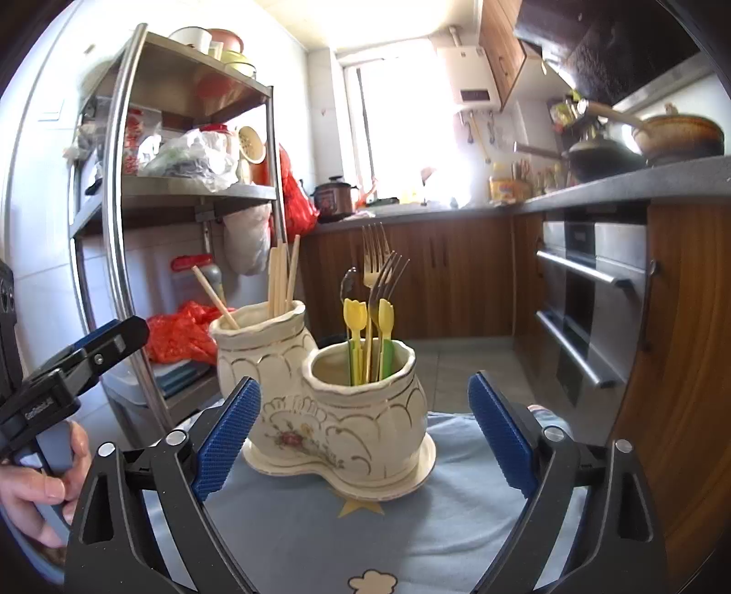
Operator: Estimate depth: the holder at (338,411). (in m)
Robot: 0.166
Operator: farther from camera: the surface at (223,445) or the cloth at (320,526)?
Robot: cloth at (320,526)
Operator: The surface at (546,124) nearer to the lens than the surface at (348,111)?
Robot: Yes
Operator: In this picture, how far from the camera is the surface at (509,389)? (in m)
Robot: 1.096
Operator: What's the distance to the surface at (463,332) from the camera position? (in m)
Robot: 1.488
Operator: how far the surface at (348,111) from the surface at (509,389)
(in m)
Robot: 2.254
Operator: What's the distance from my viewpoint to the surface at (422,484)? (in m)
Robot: 0.181
